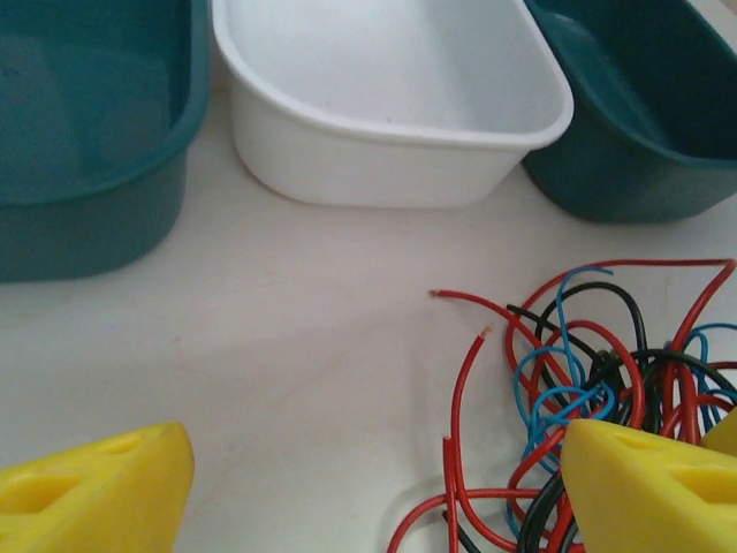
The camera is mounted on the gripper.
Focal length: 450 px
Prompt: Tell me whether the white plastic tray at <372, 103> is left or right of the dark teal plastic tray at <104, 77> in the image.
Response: right

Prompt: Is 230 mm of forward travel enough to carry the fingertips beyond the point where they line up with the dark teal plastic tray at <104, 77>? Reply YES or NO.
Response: YES

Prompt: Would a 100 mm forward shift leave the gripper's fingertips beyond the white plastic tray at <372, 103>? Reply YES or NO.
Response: NO

